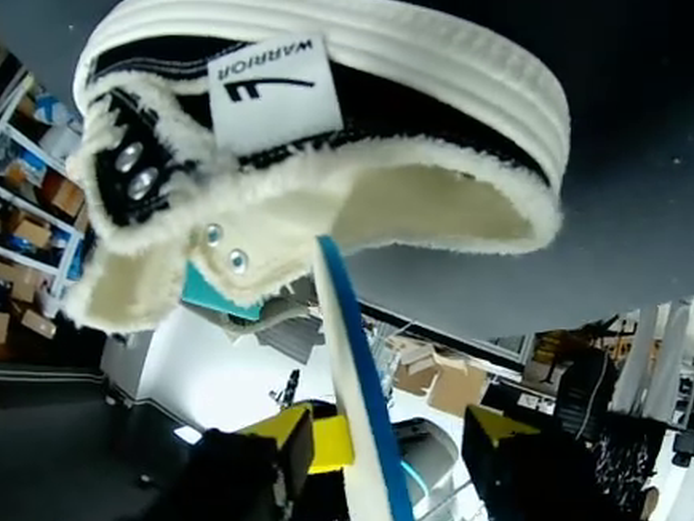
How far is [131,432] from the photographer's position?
314.8 cm

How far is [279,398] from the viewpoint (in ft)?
6.176

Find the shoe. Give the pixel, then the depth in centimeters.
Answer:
(328, 111), 8.2 centimeters

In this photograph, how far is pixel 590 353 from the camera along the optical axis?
1.898 m

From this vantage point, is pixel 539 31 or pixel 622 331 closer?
pixel 539 31

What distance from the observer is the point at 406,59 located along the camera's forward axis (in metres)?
0.079

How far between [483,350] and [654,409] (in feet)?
3.466

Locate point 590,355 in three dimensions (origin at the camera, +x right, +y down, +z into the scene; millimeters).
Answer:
(1753, 676, 1888)

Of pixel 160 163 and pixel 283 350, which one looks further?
pixel 283 350

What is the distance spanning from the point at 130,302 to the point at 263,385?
364.0 centimetres

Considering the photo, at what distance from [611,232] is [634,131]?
76mm

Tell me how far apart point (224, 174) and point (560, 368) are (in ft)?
8.940

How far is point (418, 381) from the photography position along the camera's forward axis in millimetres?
1698

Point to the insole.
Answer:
[365,449]

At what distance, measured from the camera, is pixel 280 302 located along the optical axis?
2.375m

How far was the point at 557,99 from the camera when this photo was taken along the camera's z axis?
83mm

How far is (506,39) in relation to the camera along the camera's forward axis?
0.260ft

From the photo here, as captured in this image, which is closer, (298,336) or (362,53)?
(362,53)

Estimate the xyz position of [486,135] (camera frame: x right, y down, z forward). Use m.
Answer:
(0.036, -0.034, 0.079)
